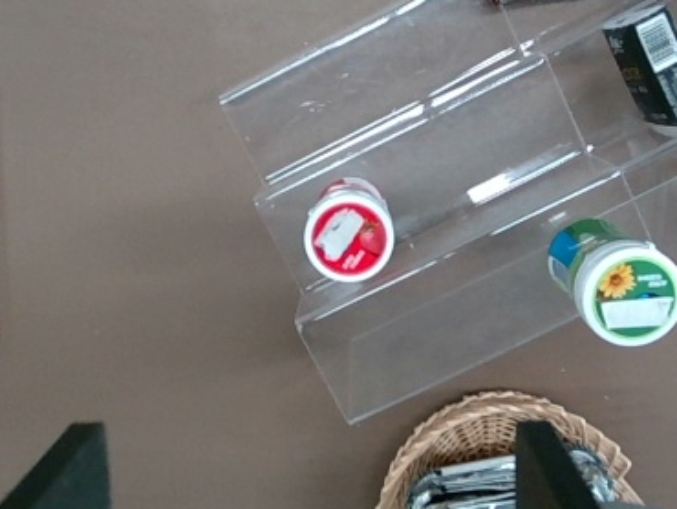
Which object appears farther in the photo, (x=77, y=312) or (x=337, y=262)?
(x=77, y=312)

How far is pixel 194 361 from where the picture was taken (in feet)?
2.060

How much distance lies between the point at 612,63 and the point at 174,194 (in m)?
0.360

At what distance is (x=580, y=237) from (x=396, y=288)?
0.233m

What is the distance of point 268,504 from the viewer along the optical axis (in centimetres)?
66.0

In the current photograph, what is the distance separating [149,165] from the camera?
584mm

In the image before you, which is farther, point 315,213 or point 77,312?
point 77,312

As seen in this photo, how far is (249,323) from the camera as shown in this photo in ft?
2.024

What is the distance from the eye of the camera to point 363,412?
500 mm

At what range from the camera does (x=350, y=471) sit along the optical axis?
0.648 m

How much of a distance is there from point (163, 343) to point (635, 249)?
413 millimetres

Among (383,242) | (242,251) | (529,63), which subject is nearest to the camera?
(383,242)

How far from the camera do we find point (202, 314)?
617mm

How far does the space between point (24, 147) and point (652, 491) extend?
597 millimetres

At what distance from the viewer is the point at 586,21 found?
534mm

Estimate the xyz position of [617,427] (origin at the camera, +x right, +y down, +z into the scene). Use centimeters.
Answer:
(23.6, 14.5, 62.5)

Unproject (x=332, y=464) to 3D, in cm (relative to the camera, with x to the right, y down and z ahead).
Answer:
(-0.5, 17.9, 64.8)

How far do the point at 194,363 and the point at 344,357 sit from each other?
13.8 cm

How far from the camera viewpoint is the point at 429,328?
1.907 feet

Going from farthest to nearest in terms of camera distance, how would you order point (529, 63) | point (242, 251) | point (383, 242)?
point (242, 251)
point (529, 63)
point (383, 242)

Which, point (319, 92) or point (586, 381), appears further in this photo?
point (586, 381)

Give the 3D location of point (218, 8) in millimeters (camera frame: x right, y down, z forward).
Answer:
(-93, -190, 548)

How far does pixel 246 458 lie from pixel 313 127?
0.959 ft
